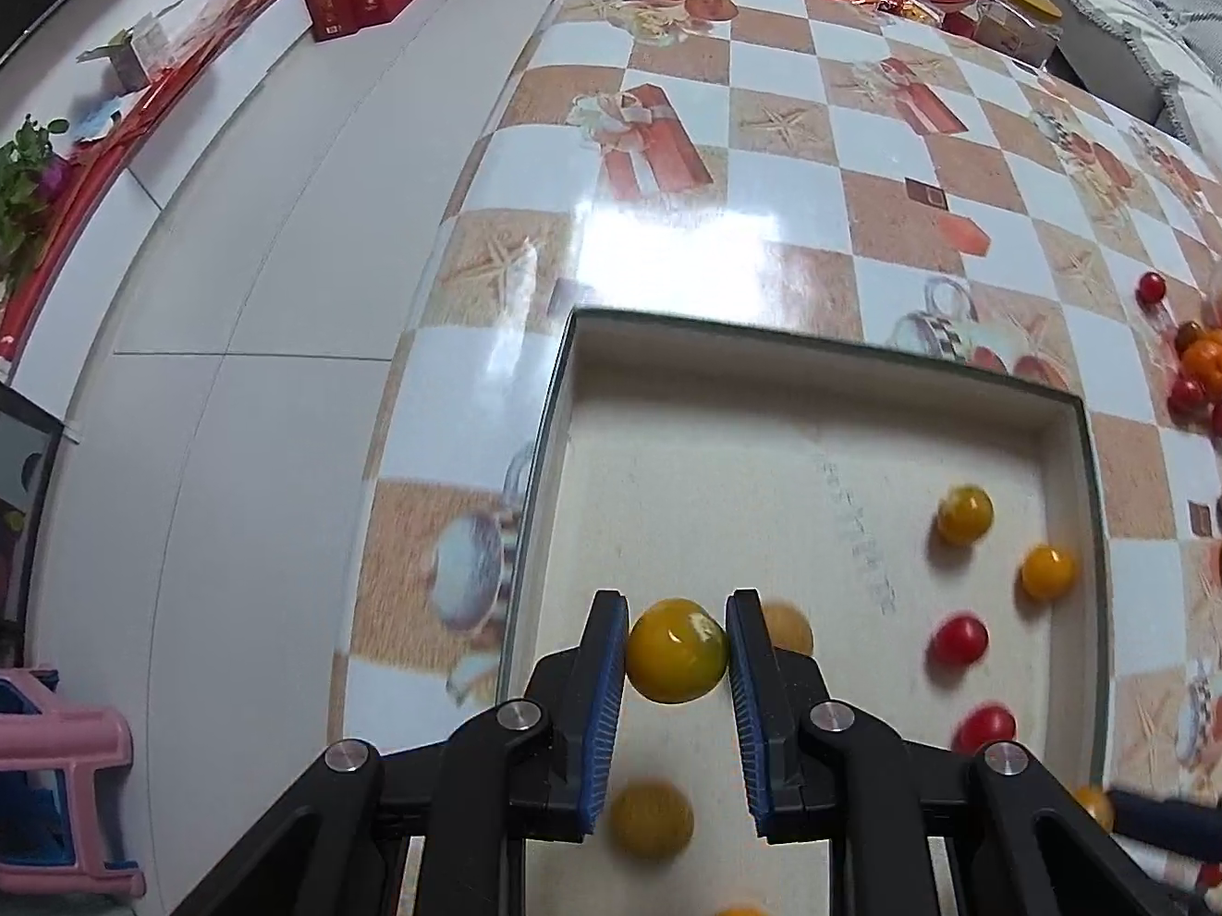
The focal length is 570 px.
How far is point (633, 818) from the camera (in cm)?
14.1
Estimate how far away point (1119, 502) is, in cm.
21.6
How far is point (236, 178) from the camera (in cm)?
94.7
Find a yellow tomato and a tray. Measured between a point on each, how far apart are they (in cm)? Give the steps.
Yellow tomato: at (674, 648), depth ~ 10.7 cm
Tray: at (705, 460), depth ~ 20.3 cm
Gap across the image ~ 3.8 cm
Depth gap = 20.3 - 10.7 = 9.6 cm
Straight-line distance = sqrt(gap across the image**2 + depth gap**2) = sqrt(3.8**2 + 9.6**2) = 10.3 cm
